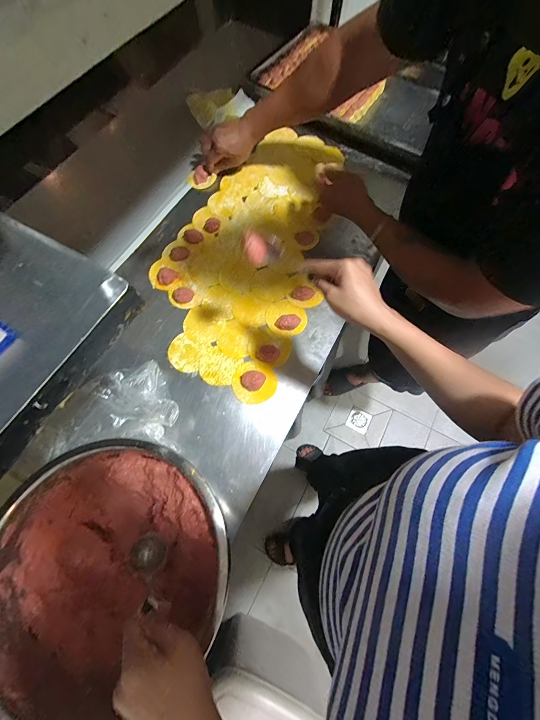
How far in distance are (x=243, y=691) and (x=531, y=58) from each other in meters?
1.172

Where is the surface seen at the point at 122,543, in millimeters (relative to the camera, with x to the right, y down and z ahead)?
(-205, 256, 405)

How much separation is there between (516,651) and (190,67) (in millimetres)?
1075

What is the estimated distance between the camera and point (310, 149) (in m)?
0.771

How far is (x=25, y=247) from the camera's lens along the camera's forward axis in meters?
0.271

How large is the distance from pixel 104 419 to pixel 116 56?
2.716ft

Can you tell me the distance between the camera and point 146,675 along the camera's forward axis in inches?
9.99

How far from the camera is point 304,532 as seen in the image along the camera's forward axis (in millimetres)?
1126

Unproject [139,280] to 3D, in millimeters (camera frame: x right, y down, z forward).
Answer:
(-275, -166, 610)

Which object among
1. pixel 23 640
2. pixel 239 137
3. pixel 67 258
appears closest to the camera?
pixel 67 258

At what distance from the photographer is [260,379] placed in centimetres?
53.2

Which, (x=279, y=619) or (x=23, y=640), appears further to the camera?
(x=279, y=619)

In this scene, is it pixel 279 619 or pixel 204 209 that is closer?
pixel 204 209

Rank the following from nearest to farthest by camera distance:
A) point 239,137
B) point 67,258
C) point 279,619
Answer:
1. point 67,258
2. point 239,137
3. point 279,619

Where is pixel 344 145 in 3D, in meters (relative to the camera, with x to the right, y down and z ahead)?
(0.197, -0.568, 0.769)

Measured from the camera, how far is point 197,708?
0.251 m

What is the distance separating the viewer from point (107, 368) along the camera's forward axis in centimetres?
52.3

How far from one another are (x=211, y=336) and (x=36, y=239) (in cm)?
32.1

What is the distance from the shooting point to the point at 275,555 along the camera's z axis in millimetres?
1083

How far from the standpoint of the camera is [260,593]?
108.8 centimetres

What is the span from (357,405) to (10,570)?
123.0 cm

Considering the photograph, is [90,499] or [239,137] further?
[239,137]

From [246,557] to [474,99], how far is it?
140.2 centimetres
